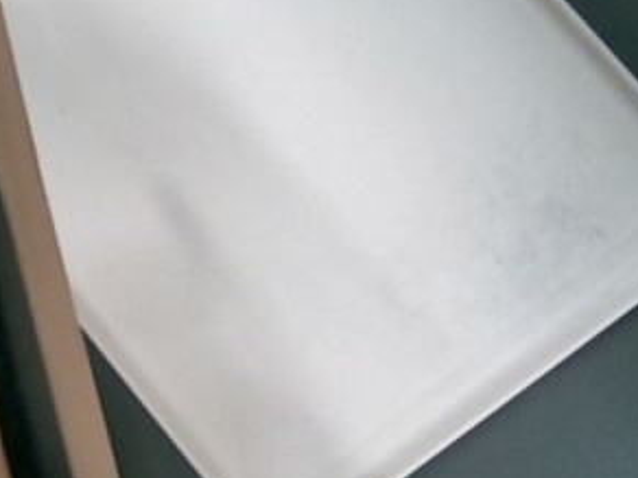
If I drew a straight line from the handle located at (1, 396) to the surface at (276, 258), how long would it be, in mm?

Roughly 261 mm.

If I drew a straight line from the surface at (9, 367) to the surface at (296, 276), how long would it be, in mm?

Roughly 260 mm.

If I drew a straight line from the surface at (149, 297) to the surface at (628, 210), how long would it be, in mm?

Roughly 226 mm.

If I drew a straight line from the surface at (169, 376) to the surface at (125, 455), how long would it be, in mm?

Roughly 50 mm.

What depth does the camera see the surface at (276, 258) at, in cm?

Approximately 41 cm.

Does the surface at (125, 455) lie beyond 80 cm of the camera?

no

